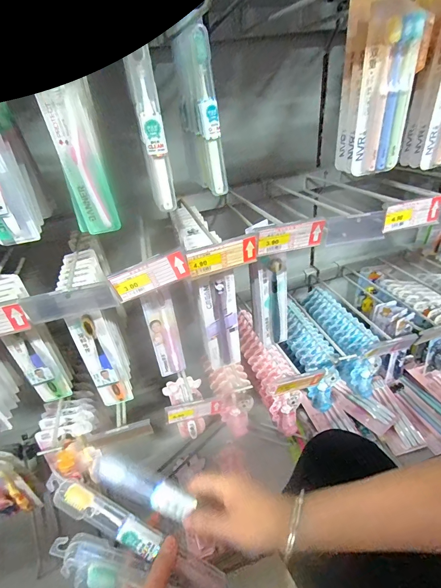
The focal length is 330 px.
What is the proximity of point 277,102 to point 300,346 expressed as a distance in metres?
0.547

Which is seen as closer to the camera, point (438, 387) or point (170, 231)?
point (170, 231)

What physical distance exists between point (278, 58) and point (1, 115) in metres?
0.517

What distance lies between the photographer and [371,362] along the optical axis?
757 mm

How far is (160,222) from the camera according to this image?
2.357 feet

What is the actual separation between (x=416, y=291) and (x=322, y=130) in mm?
473

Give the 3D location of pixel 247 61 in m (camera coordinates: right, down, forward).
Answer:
(0.051, -0.448, 0.632)

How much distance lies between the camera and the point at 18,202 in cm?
40.1

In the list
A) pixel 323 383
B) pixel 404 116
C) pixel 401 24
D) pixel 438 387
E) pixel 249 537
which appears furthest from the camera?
pixel 438 387

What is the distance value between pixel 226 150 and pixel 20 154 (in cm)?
40.9

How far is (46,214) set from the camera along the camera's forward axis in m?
0.511

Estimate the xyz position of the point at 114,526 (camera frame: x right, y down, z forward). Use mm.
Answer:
(-110, 241, 339)

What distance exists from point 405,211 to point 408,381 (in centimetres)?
65.2

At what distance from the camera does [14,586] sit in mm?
718

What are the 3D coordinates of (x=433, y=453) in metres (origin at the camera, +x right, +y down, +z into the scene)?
(0.516, 0.385, 0.792)

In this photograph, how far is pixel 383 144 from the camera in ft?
1.609

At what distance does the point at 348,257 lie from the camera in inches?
38.44

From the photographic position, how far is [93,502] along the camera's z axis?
341 mm

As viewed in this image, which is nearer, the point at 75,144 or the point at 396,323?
the point at 75,144

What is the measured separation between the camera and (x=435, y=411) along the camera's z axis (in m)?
0.868

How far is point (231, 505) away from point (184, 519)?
5.4 centimetres

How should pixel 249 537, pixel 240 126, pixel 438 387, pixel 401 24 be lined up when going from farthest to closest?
1. pixel 438 387
2. pixel 240 126
3. pixel 401 24
4. pixel 249 537
